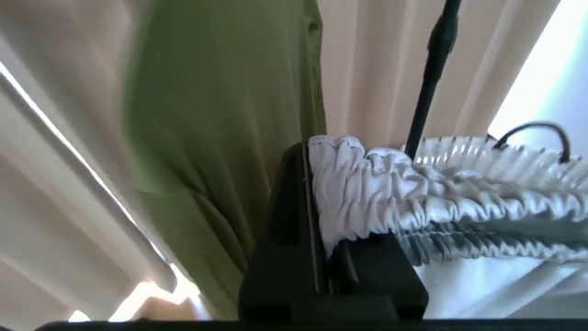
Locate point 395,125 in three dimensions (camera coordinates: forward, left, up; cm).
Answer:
(93.0, -32.4, 12.1)

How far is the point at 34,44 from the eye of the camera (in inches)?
16.82

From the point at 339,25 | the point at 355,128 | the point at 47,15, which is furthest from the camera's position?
the point at 355,128

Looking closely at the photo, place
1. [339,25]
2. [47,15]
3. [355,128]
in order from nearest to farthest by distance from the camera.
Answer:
[47,15], [339,25], [355,128]

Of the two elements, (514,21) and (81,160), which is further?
(514,21)

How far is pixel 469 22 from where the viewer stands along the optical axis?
2.535 feet

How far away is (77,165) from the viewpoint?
56.5 centimetres

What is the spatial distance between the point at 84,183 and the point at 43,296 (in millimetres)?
479

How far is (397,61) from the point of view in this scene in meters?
0.759

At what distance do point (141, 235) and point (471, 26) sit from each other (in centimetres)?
103.2

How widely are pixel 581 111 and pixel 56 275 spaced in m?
1.663

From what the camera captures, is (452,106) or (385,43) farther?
(452,106)

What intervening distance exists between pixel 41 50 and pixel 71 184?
0.272m

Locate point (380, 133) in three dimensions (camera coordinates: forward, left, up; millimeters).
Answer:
(933, -278, 95)

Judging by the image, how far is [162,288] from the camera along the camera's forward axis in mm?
980

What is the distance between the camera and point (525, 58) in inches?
37.01

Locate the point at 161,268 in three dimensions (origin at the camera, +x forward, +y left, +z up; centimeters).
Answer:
(90.0, 39.9, -31.8)

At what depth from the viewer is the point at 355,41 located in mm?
675

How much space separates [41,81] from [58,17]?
0.100 m

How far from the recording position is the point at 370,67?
2.438ft

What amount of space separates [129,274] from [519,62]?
4.669ft

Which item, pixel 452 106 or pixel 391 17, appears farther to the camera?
pixel 452 106

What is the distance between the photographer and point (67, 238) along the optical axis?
71.2cm
